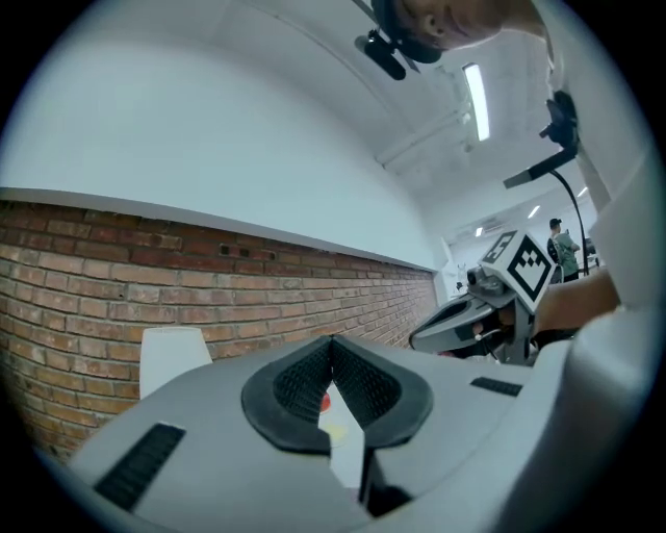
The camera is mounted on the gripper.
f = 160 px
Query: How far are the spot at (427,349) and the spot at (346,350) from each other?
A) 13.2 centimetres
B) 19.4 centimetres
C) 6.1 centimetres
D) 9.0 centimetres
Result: A
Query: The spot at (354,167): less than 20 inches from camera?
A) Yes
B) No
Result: B
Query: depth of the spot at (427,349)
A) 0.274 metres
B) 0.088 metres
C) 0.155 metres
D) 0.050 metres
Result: C
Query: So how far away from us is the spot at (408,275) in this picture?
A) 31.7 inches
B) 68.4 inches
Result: B
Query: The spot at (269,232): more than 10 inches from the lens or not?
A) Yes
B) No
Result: A
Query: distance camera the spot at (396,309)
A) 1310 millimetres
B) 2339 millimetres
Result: A
